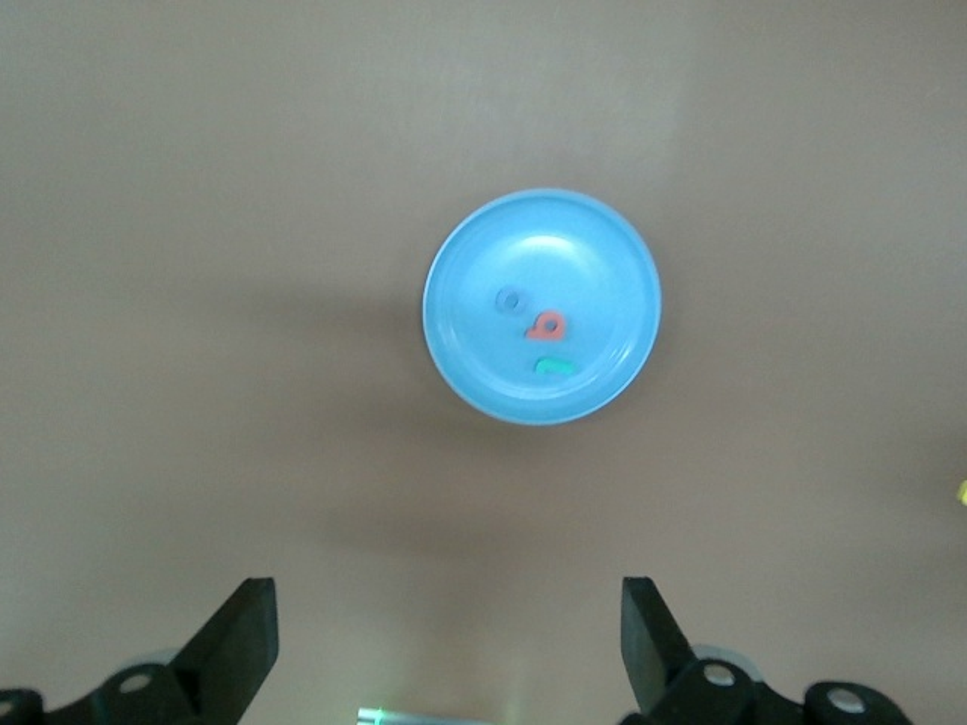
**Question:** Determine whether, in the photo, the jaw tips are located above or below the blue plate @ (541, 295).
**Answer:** below

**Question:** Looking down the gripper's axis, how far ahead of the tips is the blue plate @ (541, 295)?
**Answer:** approx. 0.350 m

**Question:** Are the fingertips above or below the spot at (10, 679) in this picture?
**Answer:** above

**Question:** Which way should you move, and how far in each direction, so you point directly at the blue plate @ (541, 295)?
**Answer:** right by 0.056 m / up by 0.095 m

